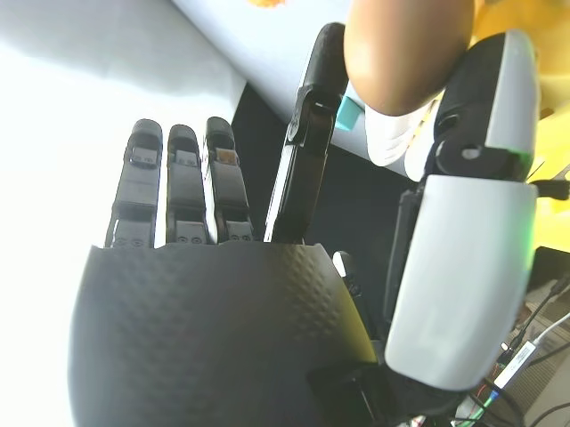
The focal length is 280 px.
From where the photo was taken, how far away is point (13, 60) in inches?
8.14

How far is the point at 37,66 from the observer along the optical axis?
8.73 inches

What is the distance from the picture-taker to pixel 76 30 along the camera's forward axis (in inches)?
9.15

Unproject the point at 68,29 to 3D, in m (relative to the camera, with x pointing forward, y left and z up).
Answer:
(0.227, 0.186, 0.163)

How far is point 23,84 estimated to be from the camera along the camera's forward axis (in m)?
0.22

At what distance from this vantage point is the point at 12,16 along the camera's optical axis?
0.628ft

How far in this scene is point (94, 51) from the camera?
25.5 cm

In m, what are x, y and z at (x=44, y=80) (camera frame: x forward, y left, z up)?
(0.231, 0.210, 0.122)

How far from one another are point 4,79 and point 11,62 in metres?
0.01

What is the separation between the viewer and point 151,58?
1.014 ft

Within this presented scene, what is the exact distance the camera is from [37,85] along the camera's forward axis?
0.23 m

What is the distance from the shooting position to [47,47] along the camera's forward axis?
8.72 inches

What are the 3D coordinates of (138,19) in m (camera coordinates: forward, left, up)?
(0.272, 0.149, 0.203)
